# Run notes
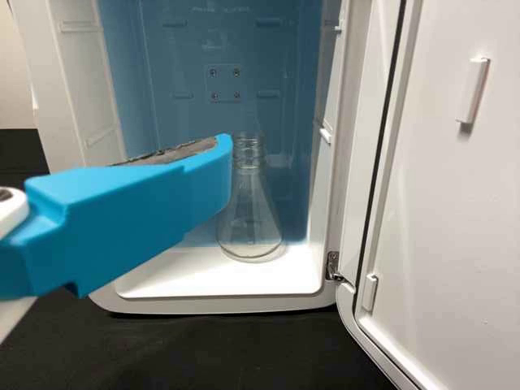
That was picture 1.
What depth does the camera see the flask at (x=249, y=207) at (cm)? 42.4cm.
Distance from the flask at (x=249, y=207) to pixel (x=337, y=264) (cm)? 12.5cm.
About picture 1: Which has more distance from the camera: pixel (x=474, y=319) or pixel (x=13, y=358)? Pixel (x=13, y=358).
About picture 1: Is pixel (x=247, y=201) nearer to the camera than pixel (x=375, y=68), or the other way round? Pixel (x=375, y=68).
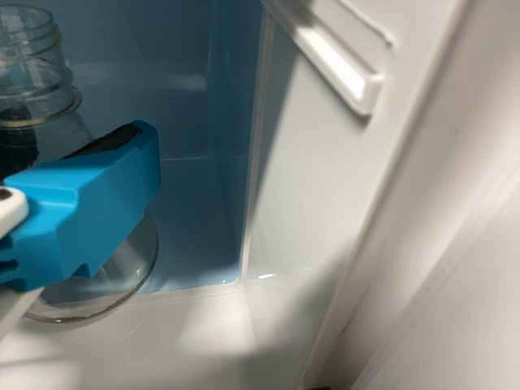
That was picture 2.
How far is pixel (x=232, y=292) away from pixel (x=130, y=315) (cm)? 4.8cm.
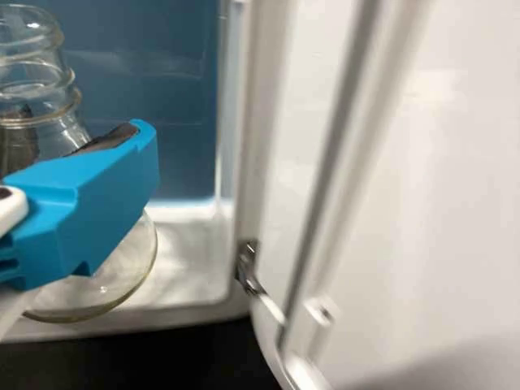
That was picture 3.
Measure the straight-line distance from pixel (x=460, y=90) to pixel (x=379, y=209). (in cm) 4.7cm.
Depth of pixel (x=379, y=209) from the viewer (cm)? 12.7cm.
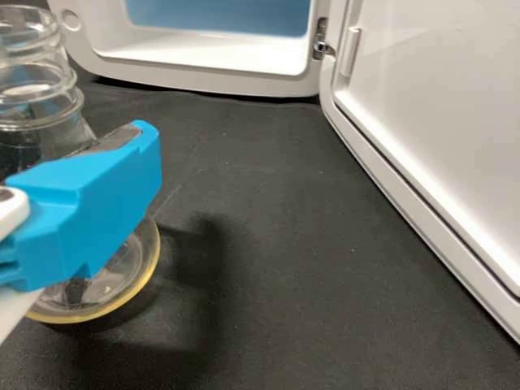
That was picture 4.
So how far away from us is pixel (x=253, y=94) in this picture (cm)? 37.6cm.
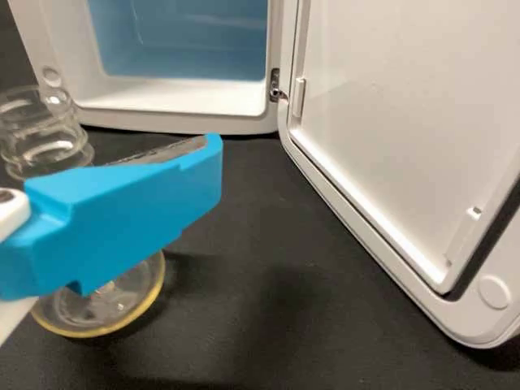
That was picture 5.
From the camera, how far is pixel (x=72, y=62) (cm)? 38.4cm.
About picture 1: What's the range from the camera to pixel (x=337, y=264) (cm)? 35.7cm.
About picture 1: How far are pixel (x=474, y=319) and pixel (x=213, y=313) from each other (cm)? 24.4cm.
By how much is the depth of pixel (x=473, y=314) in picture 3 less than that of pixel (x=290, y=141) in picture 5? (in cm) 26.1cm.
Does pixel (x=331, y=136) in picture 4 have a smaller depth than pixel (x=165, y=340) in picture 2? No.
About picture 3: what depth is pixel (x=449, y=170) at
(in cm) 10.3cm.
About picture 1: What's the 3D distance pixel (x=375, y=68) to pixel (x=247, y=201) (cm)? 21.1cm.
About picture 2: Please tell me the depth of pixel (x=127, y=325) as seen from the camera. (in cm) 16.0cm.
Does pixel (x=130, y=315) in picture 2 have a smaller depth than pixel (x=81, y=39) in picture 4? Yes.
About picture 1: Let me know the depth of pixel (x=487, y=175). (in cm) 21.0cm.
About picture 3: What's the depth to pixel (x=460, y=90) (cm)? 9.6cm.
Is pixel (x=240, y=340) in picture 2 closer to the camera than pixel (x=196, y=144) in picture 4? Yes.
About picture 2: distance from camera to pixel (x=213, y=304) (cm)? 17.3cm.
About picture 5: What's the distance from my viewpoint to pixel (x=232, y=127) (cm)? 41.1cm.
